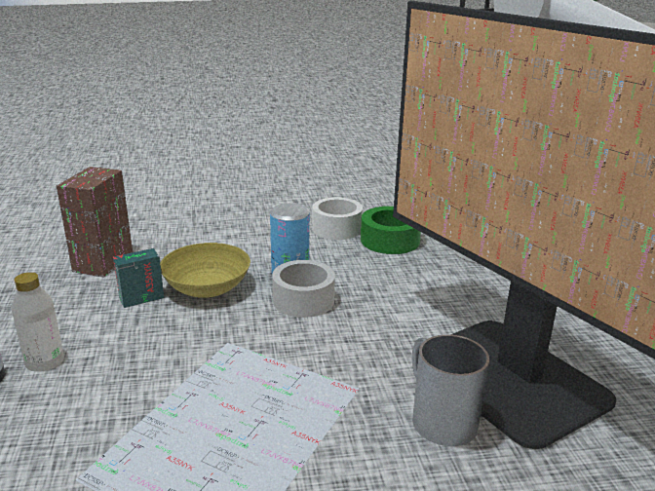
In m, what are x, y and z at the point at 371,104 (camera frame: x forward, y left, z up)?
(2.148, -0.146, 0.466)

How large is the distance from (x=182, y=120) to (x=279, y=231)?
1054 mm

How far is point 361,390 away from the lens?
850 mm

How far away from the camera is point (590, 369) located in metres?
0.903

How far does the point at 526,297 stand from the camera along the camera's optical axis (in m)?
0.824

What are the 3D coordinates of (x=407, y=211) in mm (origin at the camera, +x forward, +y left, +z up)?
(963, -118, 50)

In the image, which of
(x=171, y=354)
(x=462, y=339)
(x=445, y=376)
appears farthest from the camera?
(x=171, y=354)

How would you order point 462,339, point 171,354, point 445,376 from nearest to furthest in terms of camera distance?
1. point 445,376
2. point 462,339
3. point 171,354

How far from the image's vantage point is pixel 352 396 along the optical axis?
0.839 m

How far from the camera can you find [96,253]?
1079mm

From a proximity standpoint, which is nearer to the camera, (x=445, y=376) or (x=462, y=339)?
(x=445, y=376)

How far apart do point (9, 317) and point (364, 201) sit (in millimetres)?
753

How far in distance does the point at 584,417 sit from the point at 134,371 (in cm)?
57.9

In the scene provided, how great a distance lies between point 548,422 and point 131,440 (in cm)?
49.9

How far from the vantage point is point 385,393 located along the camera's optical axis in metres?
0.846

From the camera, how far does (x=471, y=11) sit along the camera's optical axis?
773 mm

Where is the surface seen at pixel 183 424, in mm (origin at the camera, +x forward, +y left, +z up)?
(782, 176, -220)

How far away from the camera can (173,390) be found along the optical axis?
0.839 meters

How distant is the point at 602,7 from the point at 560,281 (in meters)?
0.431

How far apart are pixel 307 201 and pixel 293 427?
0.705 meters

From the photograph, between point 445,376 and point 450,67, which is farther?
point 450,67

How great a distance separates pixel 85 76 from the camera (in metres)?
2.521
